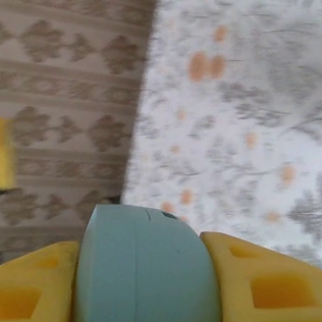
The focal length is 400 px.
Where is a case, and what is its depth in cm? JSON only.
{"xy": [148, 279], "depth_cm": 6.9}
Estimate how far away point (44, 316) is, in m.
0.060
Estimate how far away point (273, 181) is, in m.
0.368
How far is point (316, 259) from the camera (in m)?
0.317
